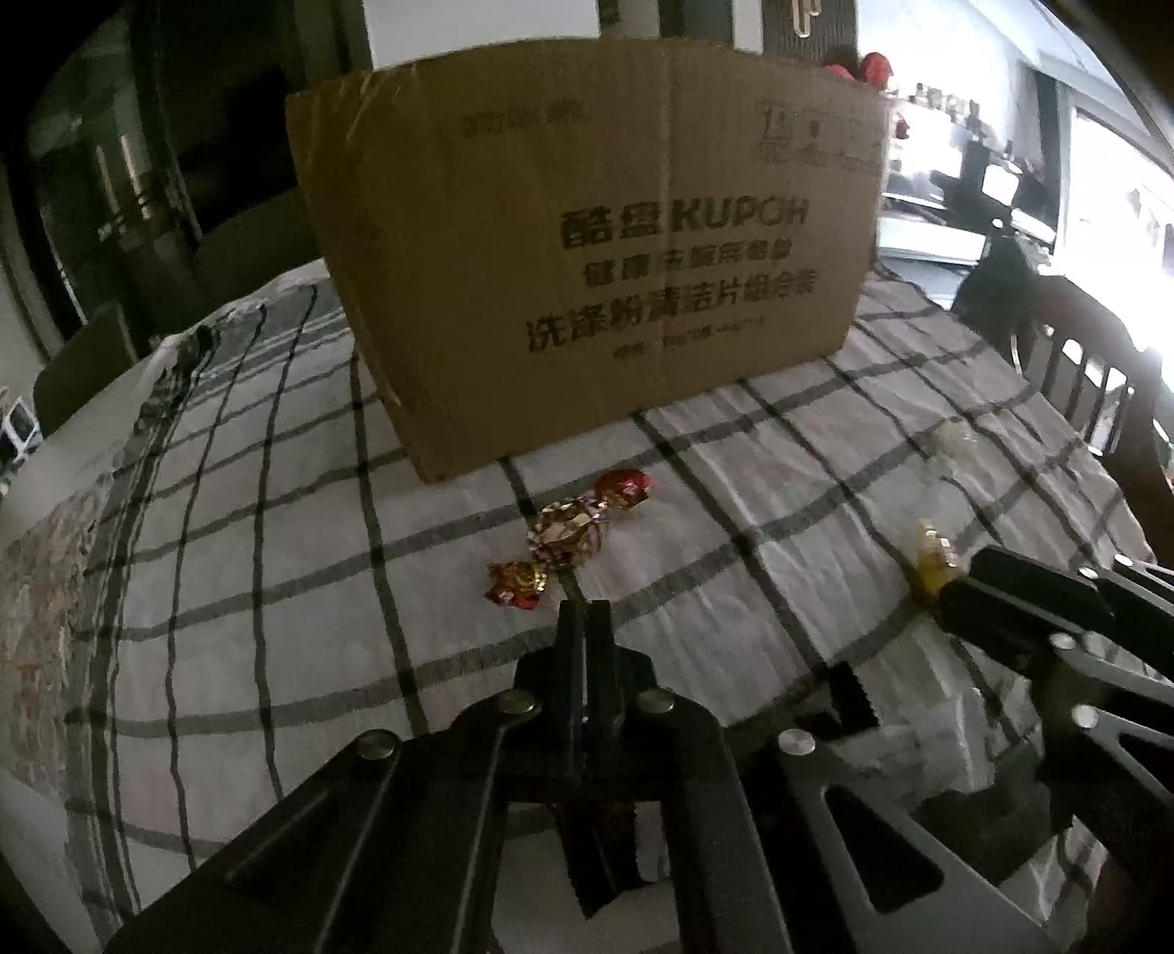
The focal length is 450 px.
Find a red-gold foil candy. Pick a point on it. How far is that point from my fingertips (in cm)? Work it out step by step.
Where the fingertips would meet: pixel (581, 617), depth ≈ 13.1 cm
Red-gold foil candy: pixel (519, 581), depth ≈ 14.4 cm
Ahead = object depth - fingertip depth = 14.4 - 13.1 = 1.3 cm
Right of the fingertips ≈ -2.0 cm
Down from the fingertips ≈ -0.8 cm
Total distance = √(ahead² + right² + down²) = √(1.3² + (-2.0)² + (-0.8)²) = 2.5 cm
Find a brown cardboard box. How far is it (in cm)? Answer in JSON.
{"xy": [564, 236], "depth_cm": 11.7}
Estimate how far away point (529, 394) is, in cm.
16.0
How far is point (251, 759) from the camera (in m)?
0.11
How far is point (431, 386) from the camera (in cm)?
13.9
